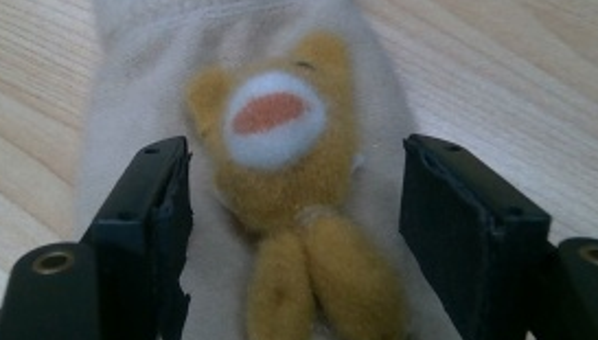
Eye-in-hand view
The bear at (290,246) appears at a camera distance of 0.095 meters.
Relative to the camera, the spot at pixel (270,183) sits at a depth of 0.100 meters.
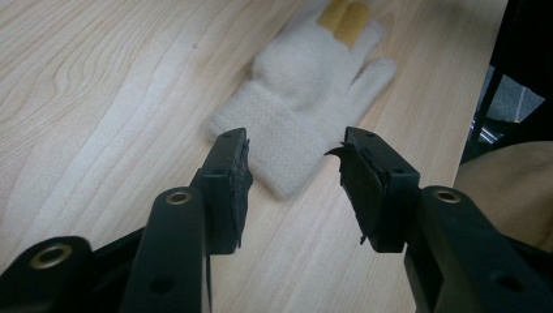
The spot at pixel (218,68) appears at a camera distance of 0.213 meters.
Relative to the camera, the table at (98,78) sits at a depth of 0.187 meters.
